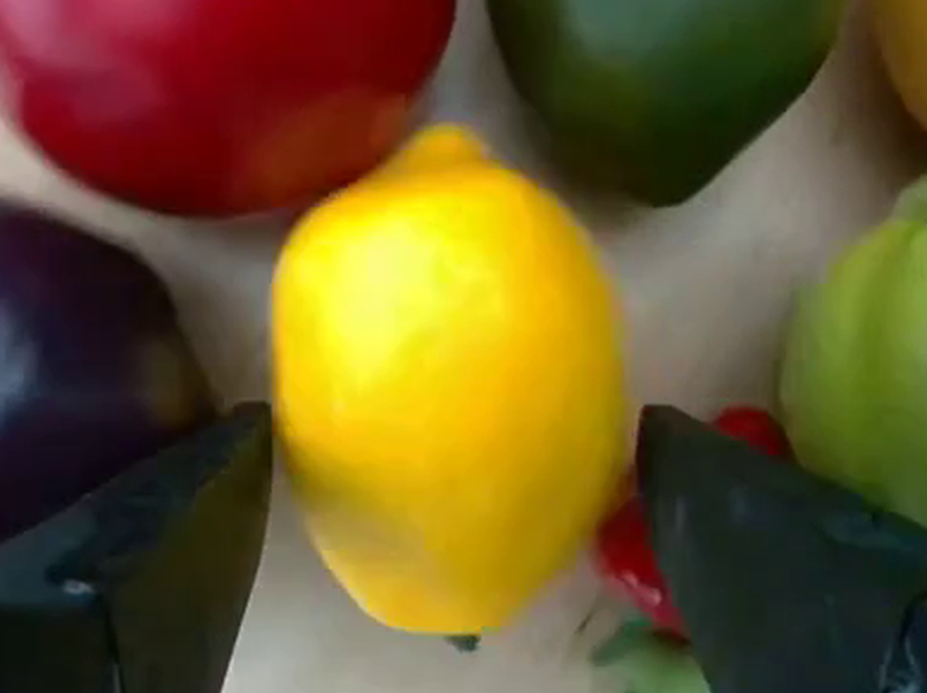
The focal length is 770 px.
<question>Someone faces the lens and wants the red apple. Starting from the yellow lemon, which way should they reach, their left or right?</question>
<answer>right</answer>
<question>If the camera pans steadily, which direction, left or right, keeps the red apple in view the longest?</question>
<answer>left</answer>
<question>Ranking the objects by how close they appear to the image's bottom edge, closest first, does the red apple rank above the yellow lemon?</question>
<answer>no</answer>
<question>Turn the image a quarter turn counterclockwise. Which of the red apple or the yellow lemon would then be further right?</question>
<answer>the yellow lemon</answer>
